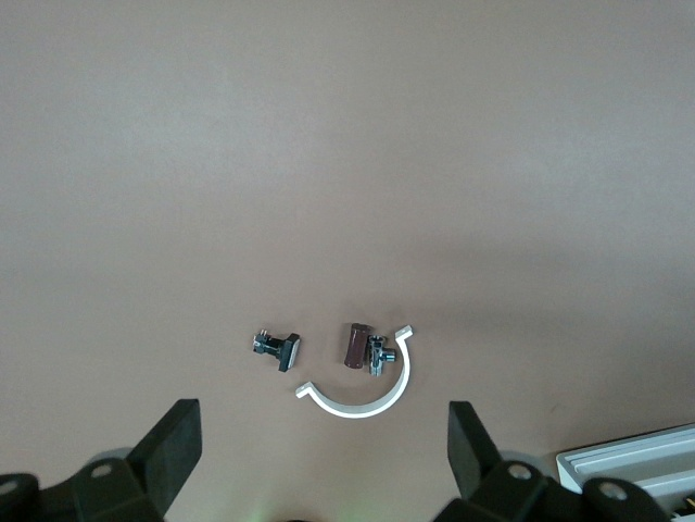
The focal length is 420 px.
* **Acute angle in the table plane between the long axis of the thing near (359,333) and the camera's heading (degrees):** 12°
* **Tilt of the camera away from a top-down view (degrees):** 11°
